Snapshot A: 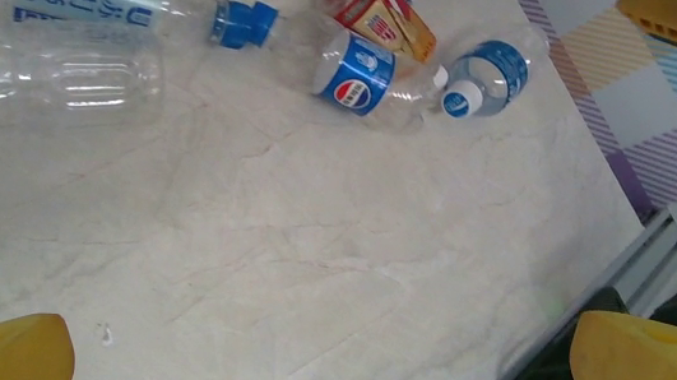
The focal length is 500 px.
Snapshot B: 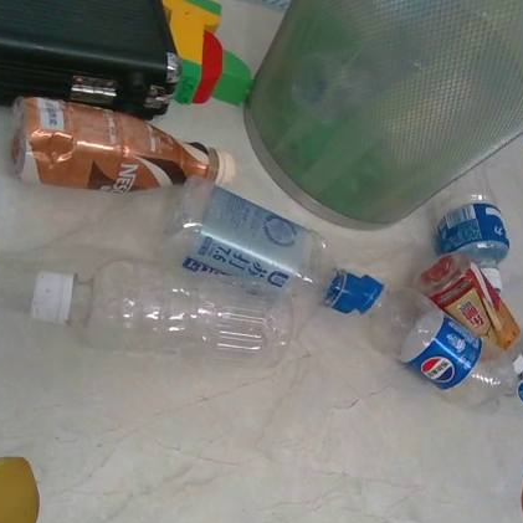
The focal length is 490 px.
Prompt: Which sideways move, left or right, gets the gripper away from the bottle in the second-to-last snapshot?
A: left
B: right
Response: A: left

